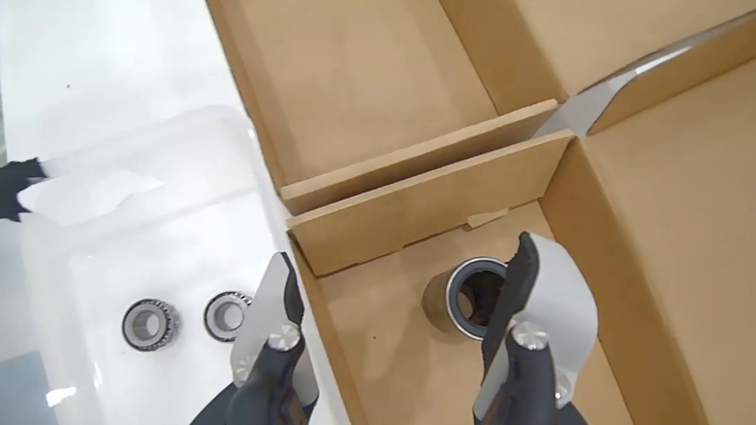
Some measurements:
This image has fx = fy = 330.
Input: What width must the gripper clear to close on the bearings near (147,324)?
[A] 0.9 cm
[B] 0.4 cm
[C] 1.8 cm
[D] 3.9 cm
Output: D
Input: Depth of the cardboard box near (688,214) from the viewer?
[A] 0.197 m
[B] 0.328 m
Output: A
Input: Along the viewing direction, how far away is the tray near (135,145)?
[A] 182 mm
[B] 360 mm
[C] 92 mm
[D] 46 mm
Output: A
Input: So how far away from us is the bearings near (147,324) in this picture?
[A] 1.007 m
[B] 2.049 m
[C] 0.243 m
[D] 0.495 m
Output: C
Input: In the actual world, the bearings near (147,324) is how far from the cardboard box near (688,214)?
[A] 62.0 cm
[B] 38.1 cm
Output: B
